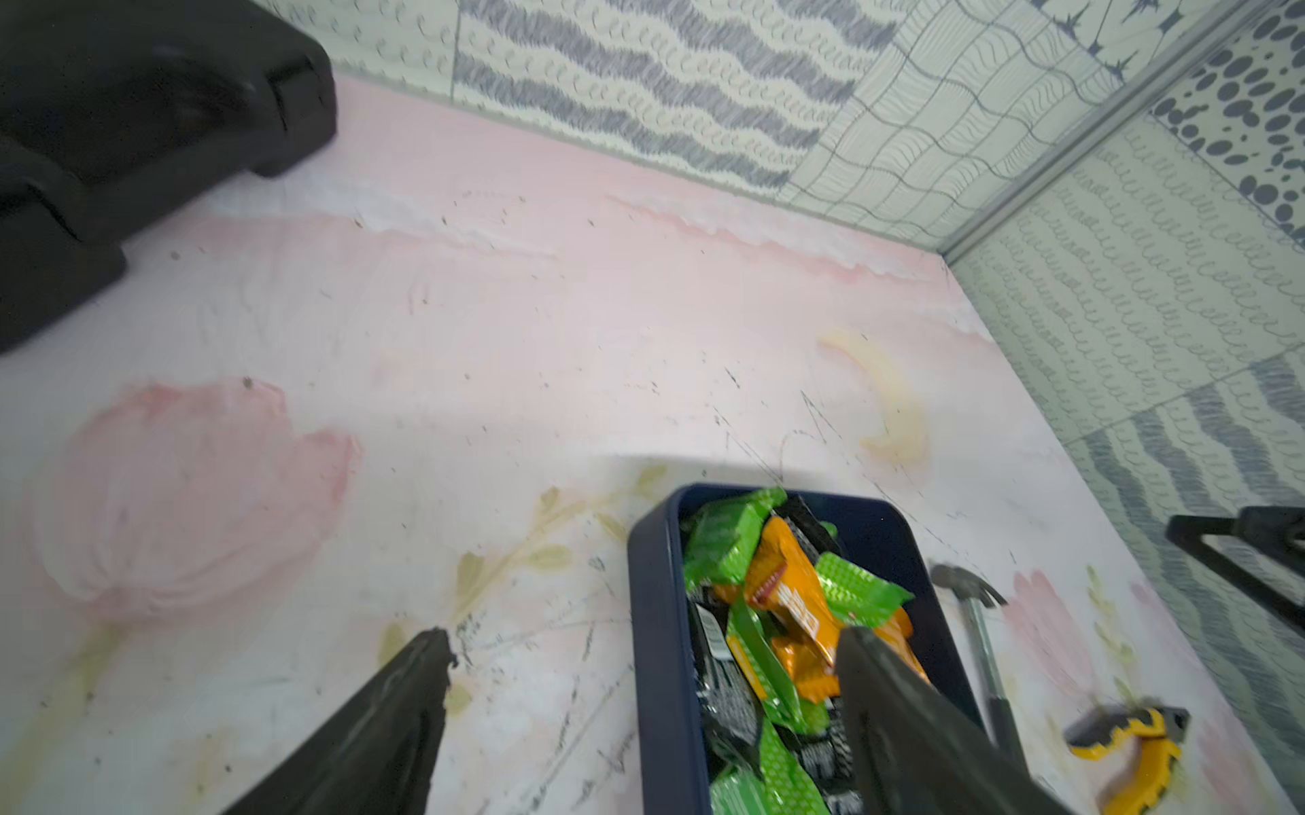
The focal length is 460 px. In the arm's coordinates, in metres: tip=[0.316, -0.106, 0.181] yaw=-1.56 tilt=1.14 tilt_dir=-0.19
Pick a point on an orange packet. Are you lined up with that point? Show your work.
Orange packet: at (781, 584)
Where the gripper would land if lowered vertically: (508, 712)
Error right in the picture ≈ 0.121 m
Error up in the picture ≈ 0.051 m
Picture right, in the arm's axes = (cos(yaw), sin(yaw)) = (cos(-1.56), sin(-1.56)) = (0.011, -1.000)
Picture up, in the arm's axes = (-sin(yaw), cos(yaw)) = (1.000, 0.011)
Move = error right * picture right + error up * picture up = 0.121 * (0.011, -1.000) + 0.051 * (1.000, 0.011) = (0.052, -0.120) m
New position = tip + move = (0.316, -0.106) + (0.052, -0.120) = (0.368, -0.226) m
Length of the move = sqrt(0.052^2 + (-0.120)^2) = 0.131 m
Lined up (within 0.02 m)? 0.131 >= 0.02, so no
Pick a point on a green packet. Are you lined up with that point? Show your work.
Green packet: at (727, 521)
Where the gripper would land if lowered vertically: (508, 712)
Error right in the picture ≈ 0.099 m
Error up in the picture ≈ 0.083 m
Picture right, in the arm's axes = (cos(yaw), sin(yaw)) = (cos(-1.56), sin(-1.56)) = (0.011, -1.000)
Picture up, in the arm's axes = (-sin(yaw), cos(yaw)) = (1.000, 0.011)
Move = error right * picture right + error up * picture up = 0.099 * (0.011, -1.000) + 0.083 * (1.000, 0.011) = (0.084, -0.098) m
New position = tip + move = (0.316, -0.106) + (0.084, -0.098) = (0.400, -0.204) m
Length of the move = sqrt(0.084^2 + (-0.098)^2) = 0.129 m
Lined up (within 0.02 m)? 0.129 >= 0.02, so no
